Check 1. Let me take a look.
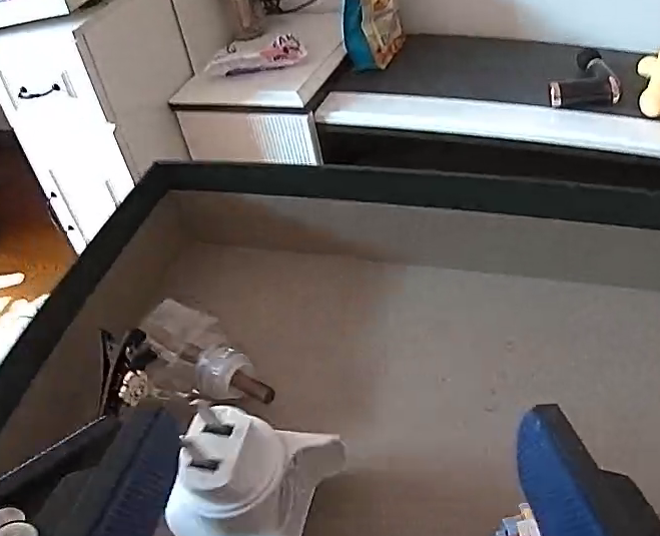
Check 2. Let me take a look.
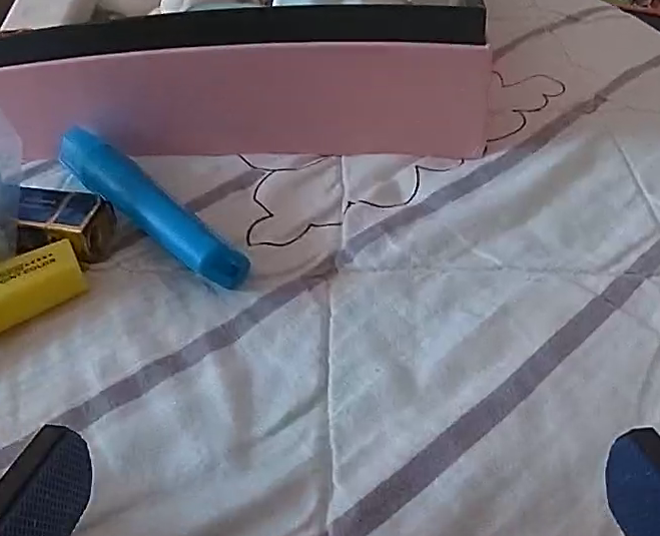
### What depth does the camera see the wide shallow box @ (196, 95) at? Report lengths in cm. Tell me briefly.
Roughly 21.5 cm from the viewpoint.

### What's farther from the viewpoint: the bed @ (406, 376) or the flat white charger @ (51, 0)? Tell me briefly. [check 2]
The flat white charger.

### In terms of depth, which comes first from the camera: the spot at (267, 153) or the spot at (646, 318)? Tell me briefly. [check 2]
The spot at (646, 318) is closest.

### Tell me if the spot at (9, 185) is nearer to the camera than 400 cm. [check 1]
Yes

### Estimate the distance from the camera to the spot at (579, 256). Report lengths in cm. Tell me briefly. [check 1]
Roughly 26.3 cm from the viewpoint.

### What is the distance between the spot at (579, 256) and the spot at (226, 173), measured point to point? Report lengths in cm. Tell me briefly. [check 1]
About 17.2 cm.

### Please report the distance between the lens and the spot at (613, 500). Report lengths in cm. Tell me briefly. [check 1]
About 8.0 cm from the camera.

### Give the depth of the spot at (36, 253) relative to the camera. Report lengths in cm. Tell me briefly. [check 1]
159.5 cm.

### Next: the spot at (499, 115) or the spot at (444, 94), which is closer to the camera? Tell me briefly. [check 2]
The spot at (444, 94) is nearer the lens.

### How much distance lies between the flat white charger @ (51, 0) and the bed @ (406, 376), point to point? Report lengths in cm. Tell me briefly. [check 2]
Approximately 24.9 cm.

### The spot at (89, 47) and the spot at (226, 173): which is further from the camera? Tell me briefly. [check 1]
My answer is the spot at (89, 47).

